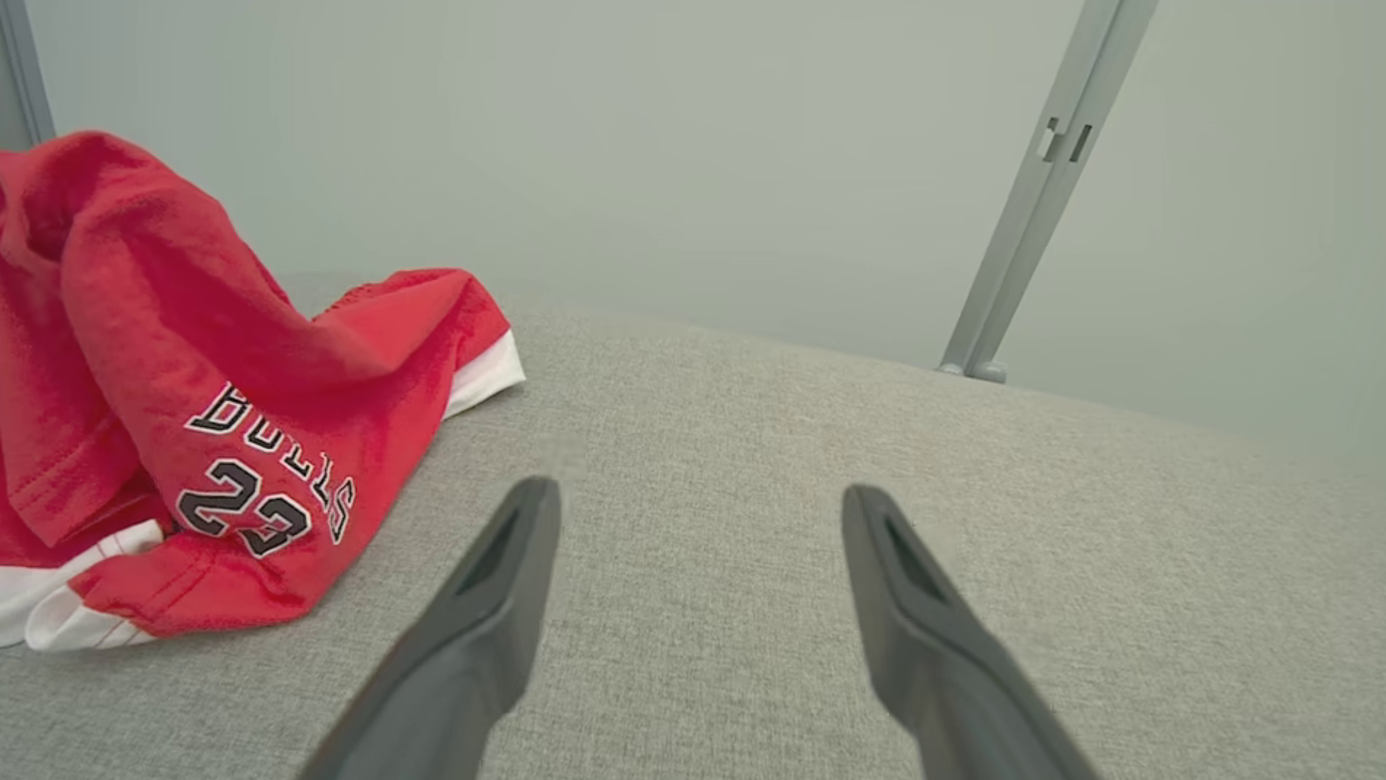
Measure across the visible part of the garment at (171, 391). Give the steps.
Actual size: about 12.7 cm
Edge pixels: (73, 647), (234, 231)
Apparent size = sqrt((234 - 73)^2 + (647 - 231)^2) = 446 px
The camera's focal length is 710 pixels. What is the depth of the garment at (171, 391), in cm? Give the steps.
Distance = focal length * actual size / apparent size = 710 * 12.7 / 446 = 20.2 cm
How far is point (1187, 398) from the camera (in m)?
0.812
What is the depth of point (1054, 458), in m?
0.379
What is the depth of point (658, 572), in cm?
26.3
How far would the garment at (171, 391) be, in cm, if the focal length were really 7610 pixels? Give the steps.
Distance = focal length * actual size / apparent size = 7610 * 12.7 / 446 = 216.7 cm
